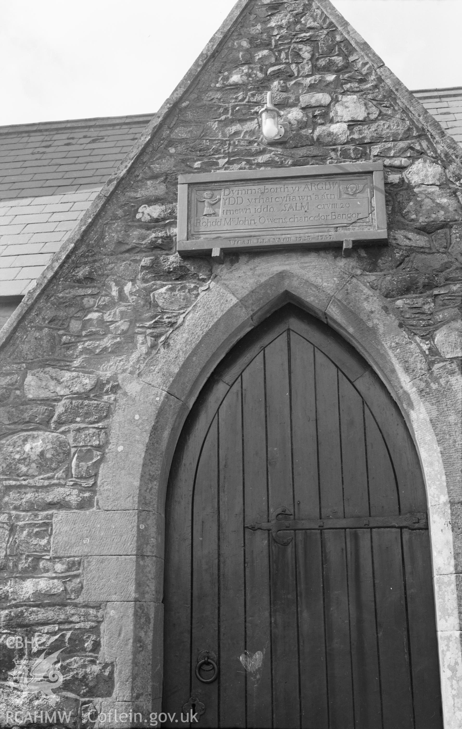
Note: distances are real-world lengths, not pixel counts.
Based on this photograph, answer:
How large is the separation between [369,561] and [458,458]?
0.78m

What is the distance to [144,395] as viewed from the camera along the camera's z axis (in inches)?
155

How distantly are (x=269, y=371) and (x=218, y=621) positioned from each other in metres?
1.52

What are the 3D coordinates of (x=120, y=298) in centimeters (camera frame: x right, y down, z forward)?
(-68, -41, 411)

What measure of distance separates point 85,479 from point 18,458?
416 mm

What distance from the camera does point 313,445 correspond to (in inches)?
160

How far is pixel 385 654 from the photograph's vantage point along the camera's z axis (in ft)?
12.0

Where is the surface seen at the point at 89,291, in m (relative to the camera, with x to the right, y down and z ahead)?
(-0.87, -0.45, 4.14)

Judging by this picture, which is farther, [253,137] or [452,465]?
[253,137]

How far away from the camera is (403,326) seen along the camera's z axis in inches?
152

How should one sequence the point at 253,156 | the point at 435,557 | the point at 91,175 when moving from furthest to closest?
the point at 91,175, the point at 253,156, the point at 435,557

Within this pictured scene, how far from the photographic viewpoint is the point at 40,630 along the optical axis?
3576 mm

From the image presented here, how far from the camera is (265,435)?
4.12 metres

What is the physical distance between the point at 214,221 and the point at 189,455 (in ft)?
4.78

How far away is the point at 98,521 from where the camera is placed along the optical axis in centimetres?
372

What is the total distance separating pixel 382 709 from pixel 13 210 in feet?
17.2

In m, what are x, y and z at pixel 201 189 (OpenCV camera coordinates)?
(-0.19, -1.11, 4.24)

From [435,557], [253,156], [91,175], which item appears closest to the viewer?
[435,557]

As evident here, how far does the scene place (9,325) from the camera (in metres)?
4.05

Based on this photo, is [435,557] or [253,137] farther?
[253,137]

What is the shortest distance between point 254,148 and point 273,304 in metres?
1.03

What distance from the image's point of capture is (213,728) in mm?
3689
